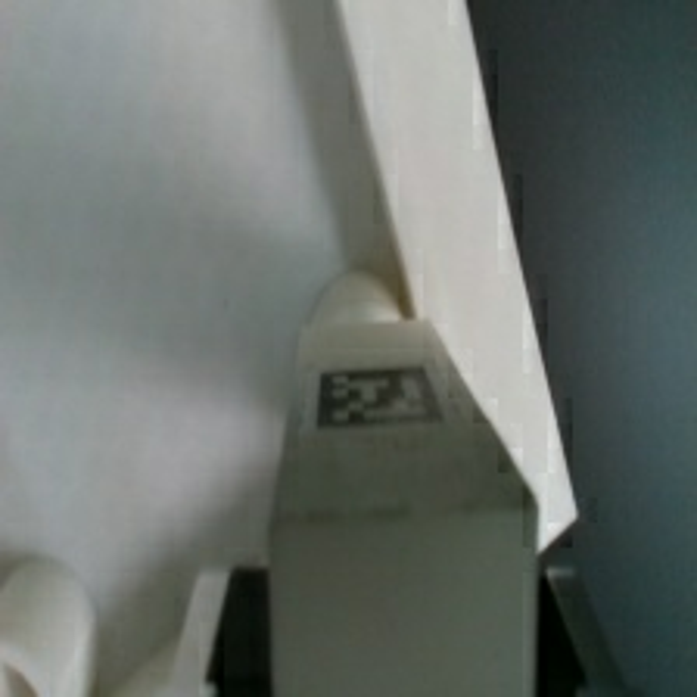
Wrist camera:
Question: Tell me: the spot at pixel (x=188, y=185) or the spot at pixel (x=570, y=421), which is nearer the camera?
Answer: The spot at pixel (x=188, y=185)

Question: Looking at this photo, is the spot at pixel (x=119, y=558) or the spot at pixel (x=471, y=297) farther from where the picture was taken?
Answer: The spot at pixel (x=119, y=558)

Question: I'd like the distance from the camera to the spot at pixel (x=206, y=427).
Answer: 6.1 in

